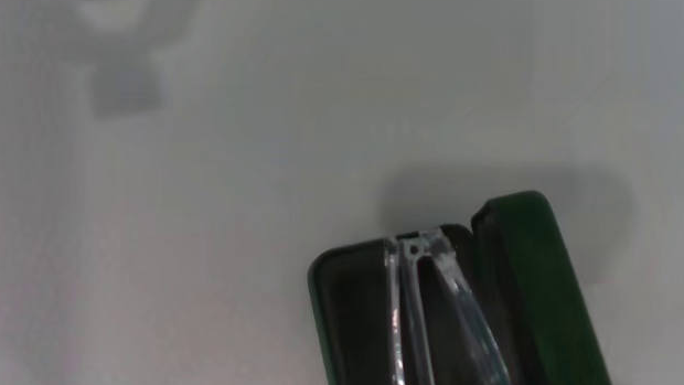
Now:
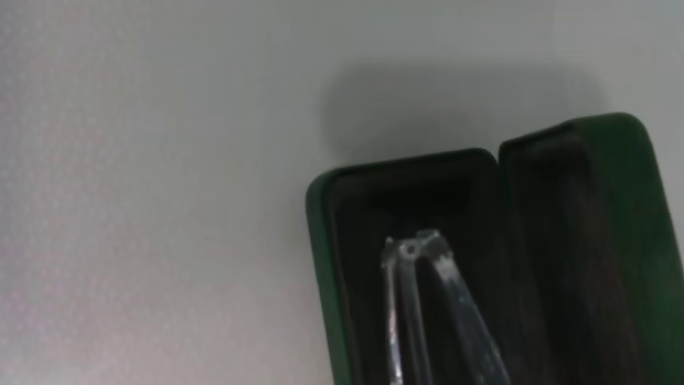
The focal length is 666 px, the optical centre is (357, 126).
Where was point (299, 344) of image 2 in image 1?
out of view
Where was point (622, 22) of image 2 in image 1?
[581, 106]
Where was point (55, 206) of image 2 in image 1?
[104, 293]
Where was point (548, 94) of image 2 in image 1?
[519, 172]
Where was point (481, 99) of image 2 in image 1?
[458, 181]
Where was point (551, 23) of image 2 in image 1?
[516, 112]
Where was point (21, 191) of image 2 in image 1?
[77, 281]
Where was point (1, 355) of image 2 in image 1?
out of view
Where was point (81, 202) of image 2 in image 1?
[124, 288]
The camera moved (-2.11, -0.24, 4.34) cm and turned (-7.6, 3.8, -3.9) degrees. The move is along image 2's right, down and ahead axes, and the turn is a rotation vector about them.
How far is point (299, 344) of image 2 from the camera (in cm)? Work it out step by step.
In image 1: out of view, so can't triangulate
Depth ≈ 20.7 cm
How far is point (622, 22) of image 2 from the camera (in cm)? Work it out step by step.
In image 1: (581, 106)
Lens distortion: small
Without the rotation = (581, 106) rotated by (7.6, -3.8, 3.9) degrees = (539, 32)
Shift in x = 539 − 622 = -83 px
Pixels from centre = 539 − 357 = 182 px
Depth = (focal length × move right − pixels from centre × move ahead) ÷ shift = (666 × (-2.11) − 182 × 4.34) ÷ (-83) = (-1405.26 − 789.88) ÷ (-83) = -2195.14 ÷ (-83) = 26.4 cm
